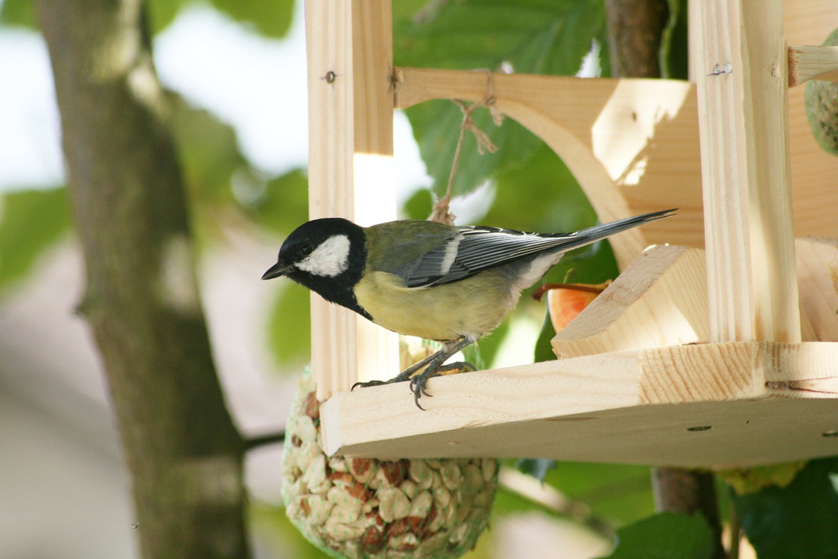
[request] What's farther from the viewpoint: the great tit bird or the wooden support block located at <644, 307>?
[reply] great tit bird
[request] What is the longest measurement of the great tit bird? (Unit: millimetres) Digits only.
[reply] 147
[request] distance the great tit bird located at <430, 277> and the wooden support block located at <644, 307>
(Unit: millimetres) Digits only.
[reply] 101
